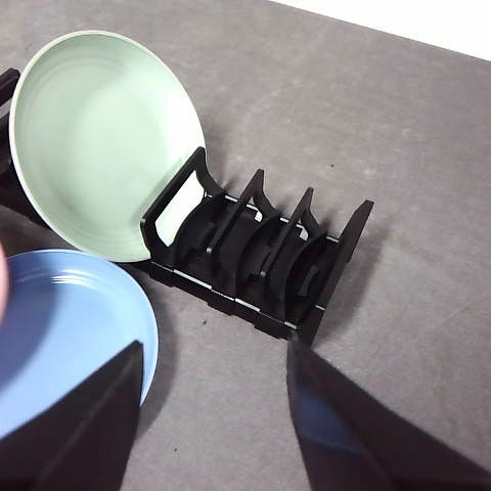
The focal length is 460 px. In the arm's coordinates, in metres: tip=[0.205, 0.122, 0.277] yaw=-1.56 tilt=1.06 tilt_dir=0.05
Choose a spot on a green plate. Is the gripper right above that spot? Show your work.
Green plate: pixel (105, 123)
Where the gripper would land: below the picture
Gap right in the picture ≈ -0.109 m
Gap up in the picture ≈ 0.301 m
Picture right, in the arm's axes = (cos(yaw), sin(yaw)) = (cos(-1.56), sin(-1.56)) = (0.011, -1.000)
Picture up, in the arm's axes = (-sin(yaw), cos(yaw)) = (1.000, 0.011)
Move = gap right · picture right + gap up · picture up = -0.109 · (0.011, -1.000) + 0.301 · (1.000, 0.011) = (0.300, 0.112) m
New position = tip + move = (0.205, 0.122) + (0.300, 0.112) = (0.505, 0.234) m
Length of the move = √(0.300² + 0.112²) = 0.320 m
Lined up (within 0.02 m)? 0.320 ≥ 0.02, so no
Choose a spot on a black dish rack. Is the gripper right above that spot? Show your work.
Black dish rack: pixel (267, 268)
Where the gripper would land: below the picture
Gap right in the picture ≈ 0.031 m
Gap up in the picture ≈ 0.153 m
Picture right, in the arm's axes = (cos(yaw), sin(yaw)) = (cos(-1.56), sin(-1.56)) = (0.011, -1.000)
Picture up, in the arm's axes = (-sin(yaw), cos(yaw)) = (1.000, 0.011)
Move = gap right · picture right + gap up · picture up = 0.031 · (0.011, -1.000) + 0.153 · (1.000, 0.011) = (0.153, -0.029) m
New position = tip + move = (0.205, 0.122) + (0.153, -0.029) = (0.358, 0.093) m
Length of the move = √(0.153² + (-0.029)²) = 0.156 m
Lined up (within 0.02 m)? 0.156 ≥ 0.02, so no
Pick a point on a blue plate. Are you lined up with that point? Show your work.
Blue plate: pixel (78, 309)
Where the gripper would land: below the picture
Gap right in the picture ≈ -0.133 m
Gap up in the picture ≈ 0.158 m
Picture right, in the arm's axes = (cos(yaw), sin(yaw)) = (cos(-1.56), sin(-1.56)) = (0.011, -1.000)
Picture up, in the arm's axes = (-sin(yaw), cos(yaw)) = (1.000, 0.011)
Move = gap right · picture right + gap up · picture up = -0.133 · (0.011, -1.000) + 0.158 · (1.000, 0.011) = (0.157, 0.135) m
New position = tip + move = (0.205, 0.122) + (0.157, 0.135) = (0.362, 0.257) m
Length of the move = √(0.157² + 0.135²) = 0.207 m
Lined up (within 0.02 m)? 0.207 ≥ 0.02, so no
